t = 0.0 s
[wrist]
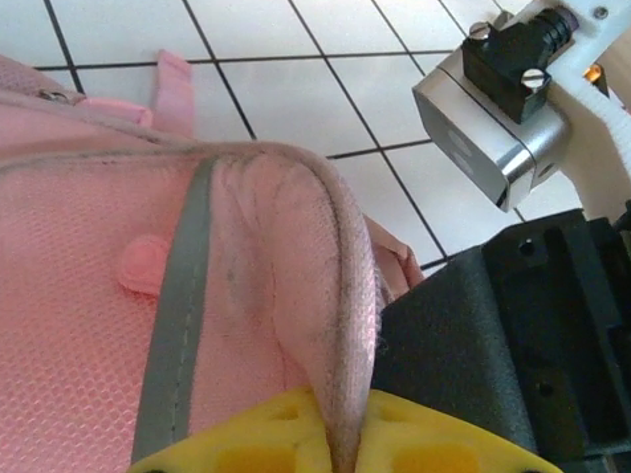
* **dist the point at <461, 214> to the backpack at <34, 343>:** 307 mm
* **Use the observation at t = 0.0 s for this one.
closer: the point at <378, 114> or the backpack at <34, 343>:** the backpack at <34, 343>
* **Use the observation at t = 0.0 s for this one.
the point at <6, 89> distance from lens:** 272 mm
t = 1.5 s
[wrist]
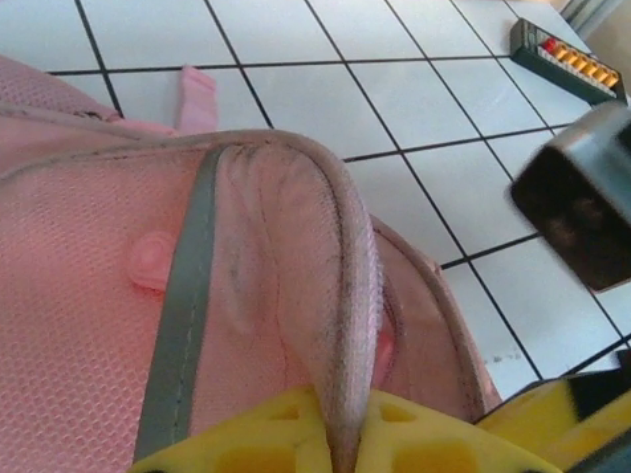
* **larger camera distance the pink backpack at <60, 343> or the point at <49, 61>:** the point at <49, 61>
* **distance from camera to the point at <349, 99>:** 426 mm
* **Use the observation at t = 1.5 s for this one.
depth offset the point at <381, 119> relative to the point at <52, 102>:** 148 mm
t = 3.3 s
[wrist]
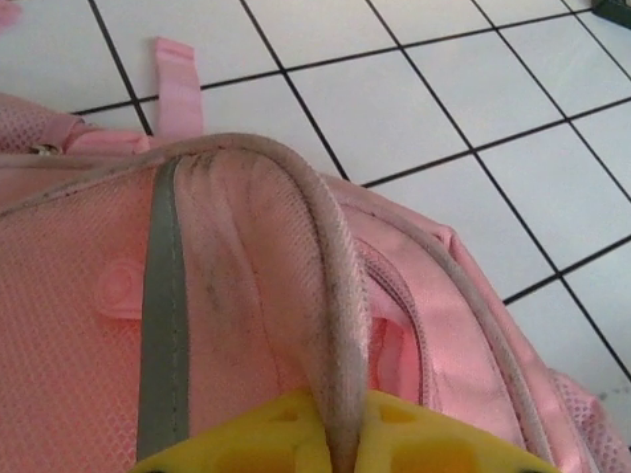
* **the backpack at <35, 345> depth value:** 206 mm
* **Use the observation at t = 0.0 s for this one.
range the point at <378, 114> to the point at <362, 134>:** 32 mm
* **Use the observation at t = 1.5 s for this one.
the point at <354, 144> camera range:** 401 mm
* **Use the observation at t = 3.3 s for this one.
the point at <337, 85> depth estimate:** 359 mm
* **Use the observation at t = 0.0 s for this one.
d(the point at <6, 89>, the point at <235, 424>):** 267 mm
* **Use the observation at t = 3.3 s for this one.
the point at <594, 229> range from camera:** 354 mm
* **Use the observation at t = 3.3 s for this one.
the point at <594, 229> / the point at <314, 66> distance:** 223 mm
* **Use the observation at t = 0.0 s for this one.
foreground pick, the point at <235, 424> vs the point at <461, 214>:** the point at <235, 424>
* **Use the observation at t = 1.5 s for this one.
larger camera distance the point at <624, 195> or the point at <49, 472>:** the point at <49, 472>
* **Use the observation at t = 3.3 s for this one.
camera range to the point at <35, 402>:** 197 mm
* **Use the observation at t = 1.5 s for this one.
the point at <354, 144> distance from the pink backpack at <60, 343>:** 262 mm
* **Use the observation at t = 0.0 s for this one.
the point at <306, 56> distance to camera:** 431 mm
